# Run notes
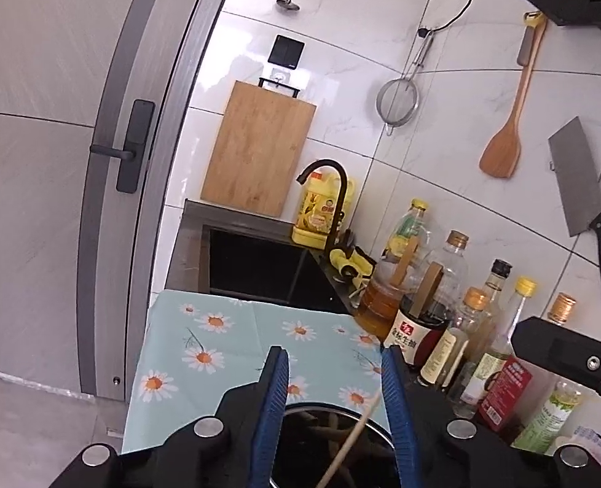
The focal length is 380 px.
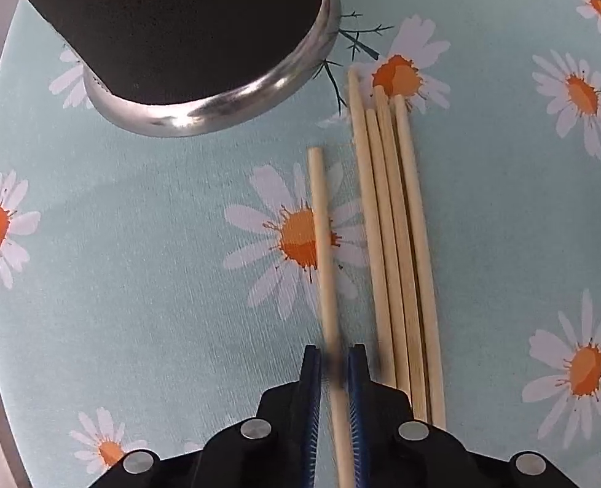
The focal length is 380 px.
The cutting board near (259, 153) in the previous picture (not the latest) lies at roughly 1.096 m from the camera.
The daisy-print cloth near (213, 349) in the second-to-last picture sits 0.545 m from the camera.
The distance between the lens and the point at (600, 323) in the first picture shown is 0.391 m.
